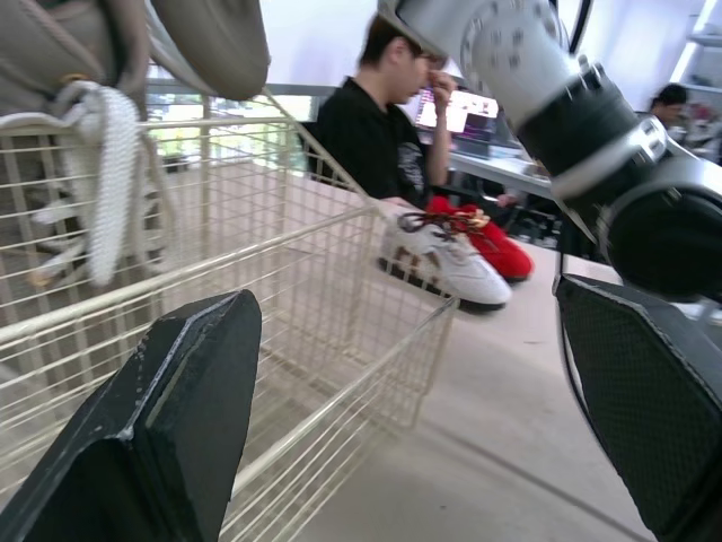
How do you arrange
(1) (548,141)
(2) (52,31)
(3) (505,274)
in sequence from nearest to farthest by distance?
(2) (52,31)
(1) (548,141)
(3) (505,274)

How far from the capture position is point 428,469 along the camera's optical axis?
275 millimetres

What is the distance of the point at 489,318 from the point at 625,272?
0.756ft

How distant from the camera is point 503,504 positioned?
0.259 m

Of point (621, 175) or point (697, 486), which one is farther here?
point (621, 175)

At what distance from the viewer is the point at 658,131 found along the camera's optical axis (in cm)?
22.6

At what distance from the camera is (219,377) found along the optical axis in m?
0.071

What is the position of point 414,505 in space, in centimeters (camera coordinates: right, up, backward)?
(2.9, -13.4, -25.0)

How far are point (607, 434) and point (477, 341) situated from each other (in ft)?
1.102

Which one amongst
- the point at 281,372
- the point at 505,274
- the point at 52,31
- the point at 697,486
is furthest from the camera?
the point at 505,274

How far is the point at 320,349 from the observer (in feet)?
1.200

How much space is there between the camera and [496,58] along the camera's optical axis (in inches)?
9.35

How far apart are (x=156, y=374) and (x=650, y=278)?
0.234 metres

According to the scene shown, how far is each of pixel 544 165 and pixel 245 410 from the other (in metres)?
0.221

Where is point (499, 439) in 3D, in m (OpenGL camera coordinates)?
(0.093, -0.117, -0.304)

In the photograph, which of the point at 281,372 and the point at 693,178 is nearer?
the point at 693,178

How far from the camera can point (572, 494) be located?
272 millimetres

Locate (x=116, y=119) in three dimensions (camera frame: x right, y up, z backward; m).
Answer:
(-0.098, 0.059, -0.175)

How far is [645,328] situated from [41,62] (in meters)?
0.204

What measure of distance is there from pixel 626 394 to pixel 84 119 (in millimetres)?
198

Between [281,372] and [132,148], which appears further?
[281,372]

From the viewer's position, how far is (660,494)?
66 mm

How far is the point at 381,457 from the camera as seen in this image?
10.88 inches
